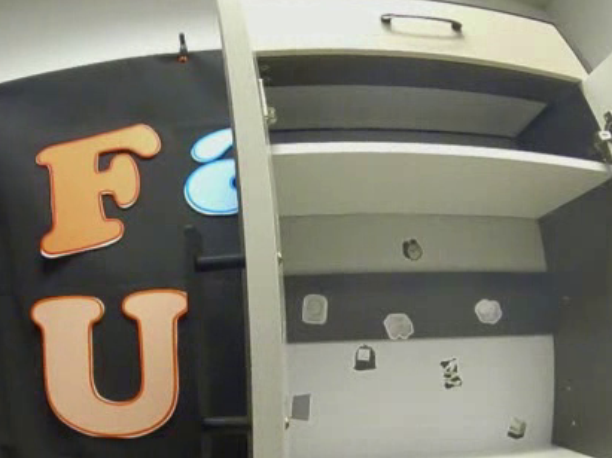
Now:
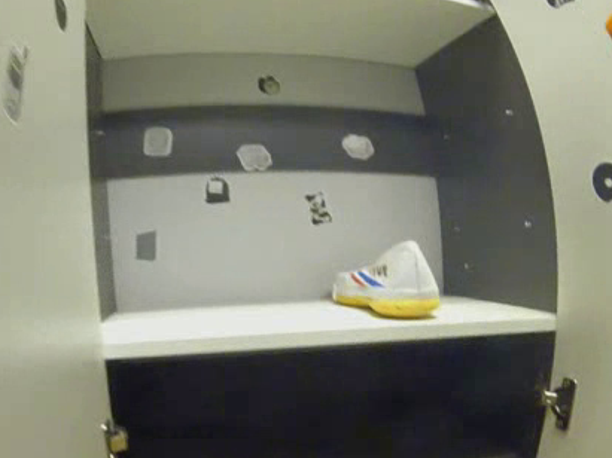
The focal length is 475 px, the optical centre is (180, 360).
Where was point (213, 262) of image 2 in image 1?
[361, 421]
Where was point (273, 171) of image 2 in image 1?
[414, 339]
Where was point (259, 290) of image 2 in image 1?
[397, 446]
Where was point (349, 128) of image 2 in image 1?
[481, 292]
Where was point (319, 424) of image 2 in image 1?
out of view
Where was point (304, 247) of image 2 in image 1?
[436, 410]
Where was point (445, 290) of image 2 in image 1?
[554, 444]
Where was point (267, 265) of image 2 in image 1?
[406, 424]
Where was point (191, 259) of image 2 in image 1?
[339, 421]
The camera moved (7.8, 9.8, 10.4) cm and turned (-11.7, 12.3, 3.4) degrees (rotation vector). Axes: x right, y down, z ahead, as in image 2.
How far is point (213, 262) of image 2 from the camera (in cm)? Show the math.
Same point in image 1: (361, 421)
Lens distortion: too large to triangulate
Depth by eye ≈ 61.7 cm
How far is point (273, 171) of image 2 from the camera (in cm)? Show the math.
Same point in image 1: (414, 339)
Lens distortion: too large to triangulate
Depth by eye ≈ 59.3 cm
